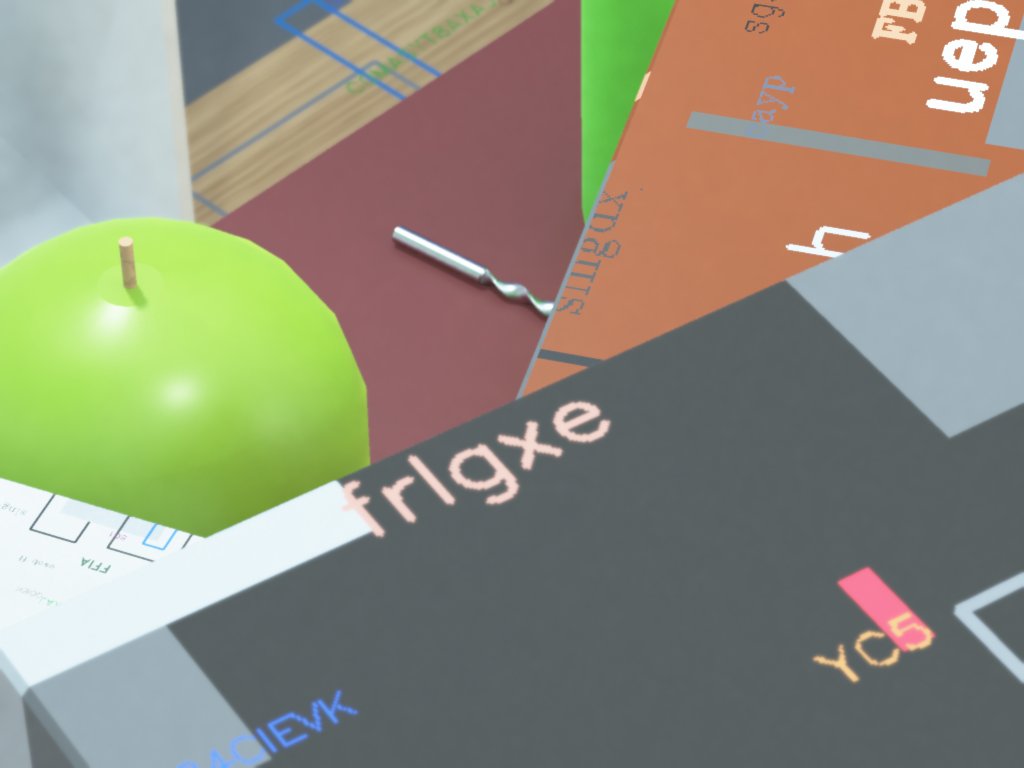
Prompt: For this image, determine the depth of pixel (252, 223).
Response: Approximately 0.865 metres

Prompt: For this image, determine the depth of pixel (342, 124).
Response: Approximately 2.024 metres

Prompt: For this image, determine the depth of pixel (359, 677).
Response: Approximately 0.345 metres

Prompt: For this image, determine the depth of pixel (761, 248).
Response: Approximately 0.534 metres

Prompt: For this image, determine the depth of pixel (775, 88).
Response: Approximately 0.557 metres

